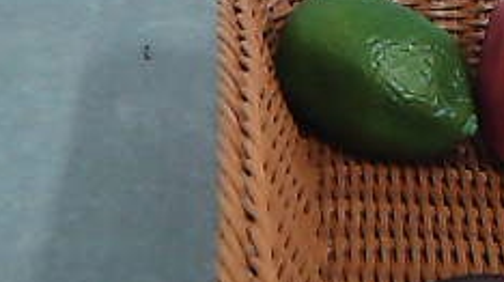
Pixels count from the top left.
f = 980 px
the green fruit width across - 2.2 in
the green fruit max extent - 3.2 in
